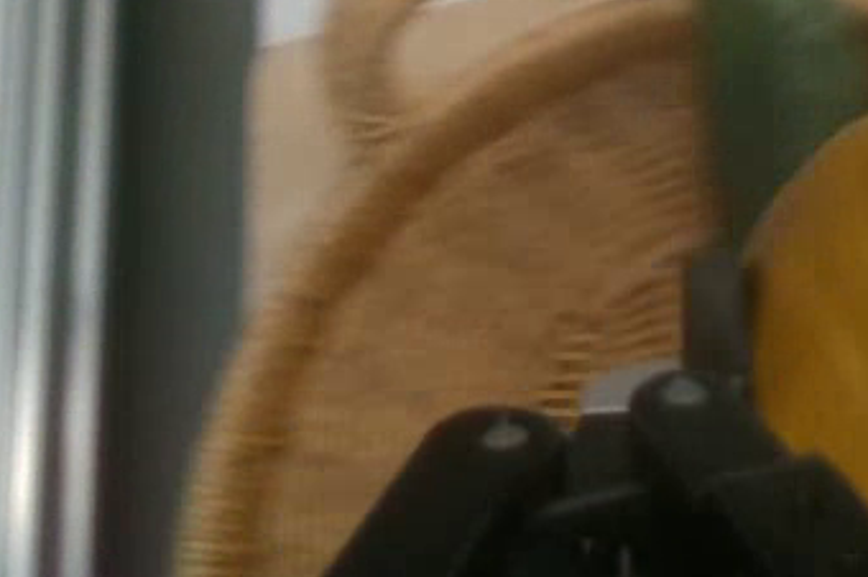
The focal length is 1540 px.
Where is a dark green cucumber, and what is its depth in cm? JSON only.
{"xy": [785, 52], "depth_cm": 31.7}
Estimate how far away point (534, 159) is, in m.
0.40
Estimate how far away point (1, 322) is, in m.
0.59
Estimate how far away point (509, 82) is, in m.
0.37
